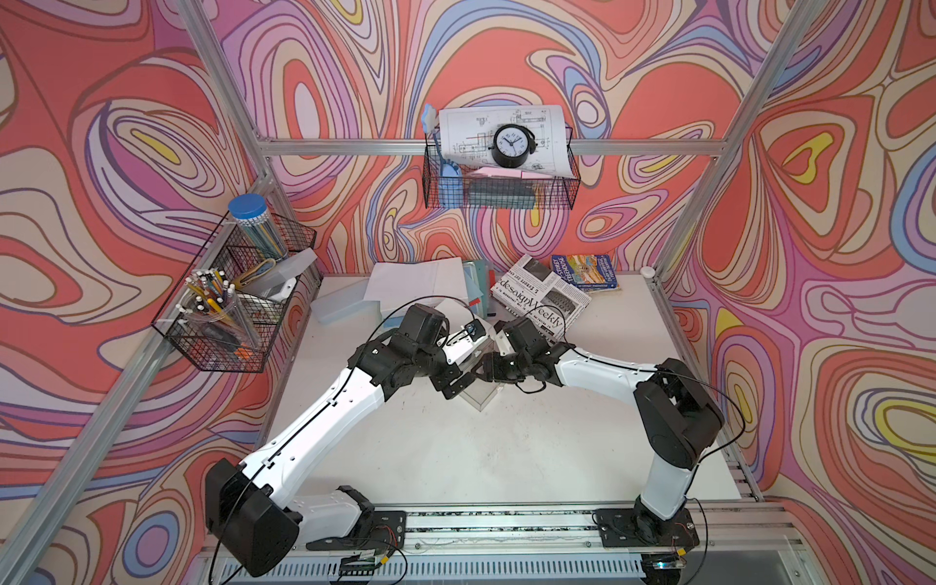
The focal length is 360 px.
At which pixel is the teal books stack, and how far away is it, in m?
(481, 292), 1.115 m
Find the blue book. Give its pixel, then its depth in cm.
(594, 272), 116.5 cm
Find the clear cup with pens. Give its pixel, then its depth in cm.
(210, 300), 57.4 cm
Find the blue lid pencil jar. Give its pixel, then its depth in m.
(249, 210), 0.703 m
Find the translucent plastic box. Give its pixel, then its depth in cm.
(339, 298), 116.1 cm
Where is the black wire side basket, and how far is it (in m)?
(225, 313), 0.623 m
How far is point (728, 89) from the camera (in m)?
0.826
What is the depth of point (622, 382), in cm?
54.0
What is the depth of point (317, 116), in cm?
87.7
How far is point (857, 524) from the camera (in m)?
0.624
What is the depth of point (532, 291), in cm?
108.6
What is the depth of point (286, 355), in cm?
107.4
